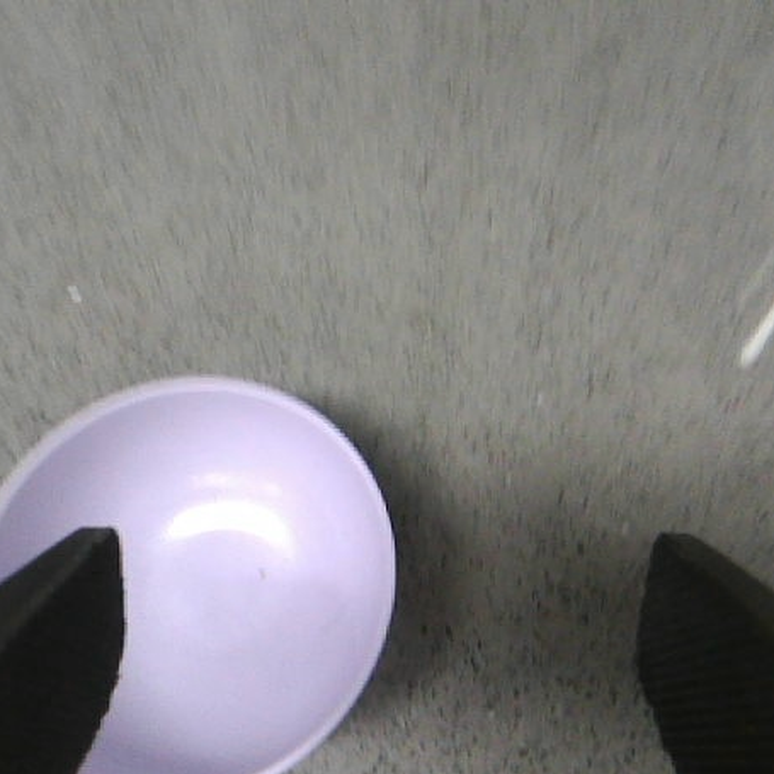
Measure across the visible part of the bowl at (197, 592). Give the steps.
True size ≈ 13.4 cm
Edges: (90, 406), (297, 763)
Apparent size = √((297 − 90)² + (763 − 406)²) = 413 px
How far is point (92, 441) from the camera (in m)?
0.29
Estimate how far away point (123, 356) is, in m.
0.36
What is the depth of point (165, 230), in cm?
38.7
